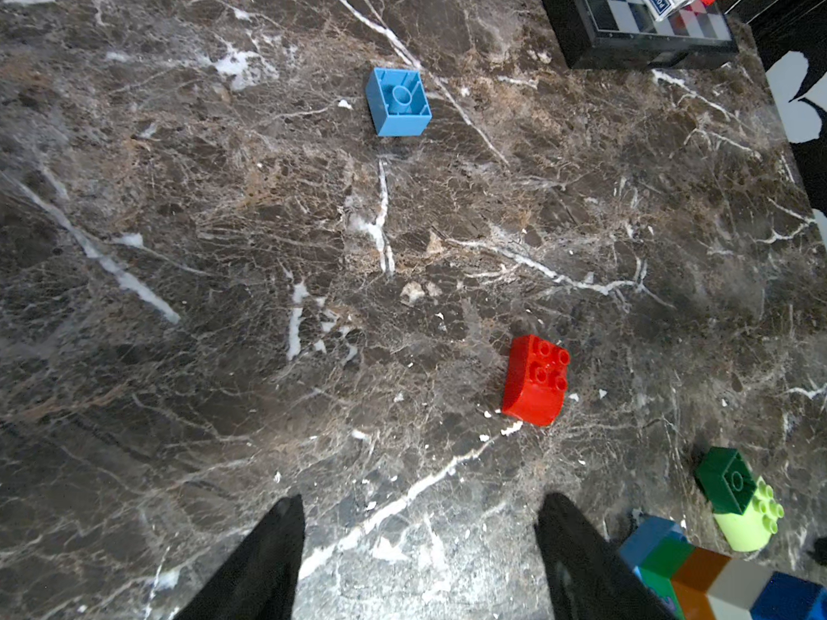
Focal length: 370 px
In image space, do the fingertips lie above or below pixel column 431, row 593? above
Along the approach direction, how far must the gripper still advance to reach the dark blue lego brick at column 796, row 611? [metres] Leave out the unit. 0.029
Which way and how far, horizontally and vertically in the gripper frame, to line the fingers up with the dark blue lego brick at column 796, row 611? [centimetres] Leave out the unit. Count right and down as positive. +17.4, +10.9
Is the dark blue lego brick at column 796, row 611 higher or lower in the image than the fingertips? lower
